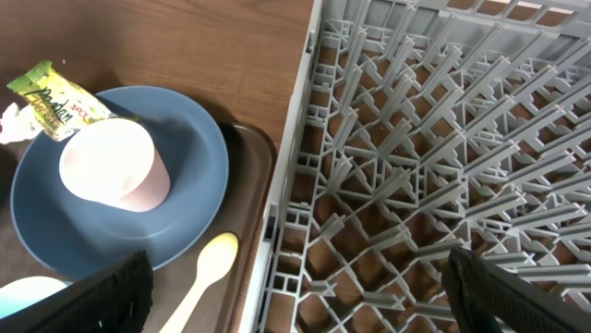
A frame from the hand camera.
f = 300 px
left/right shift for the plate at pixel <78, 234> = 0.219 metres to the left
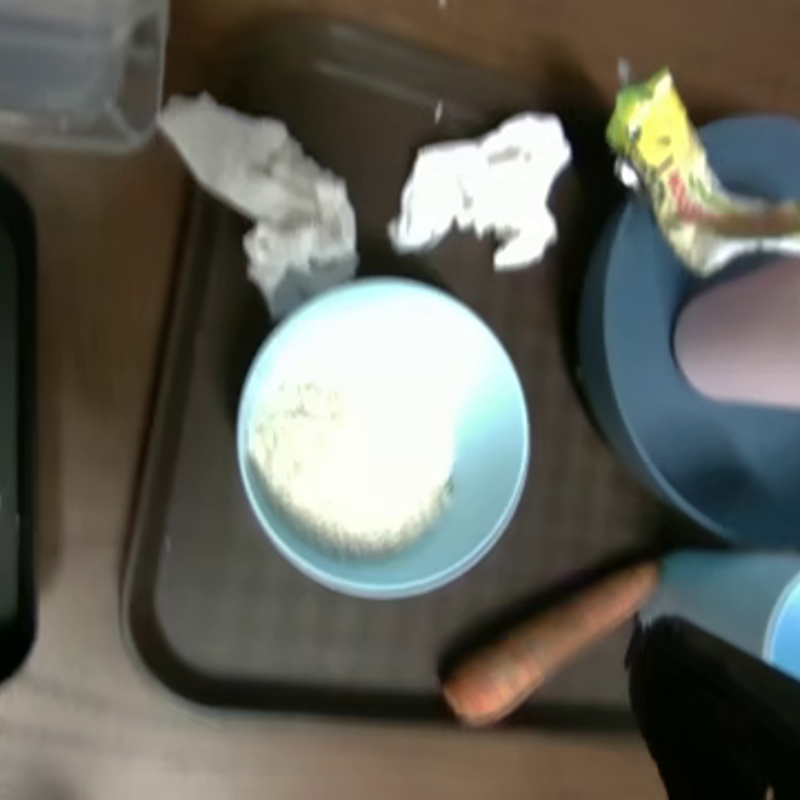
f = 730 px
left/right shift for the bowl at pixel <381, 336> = 0.033 metres to the right
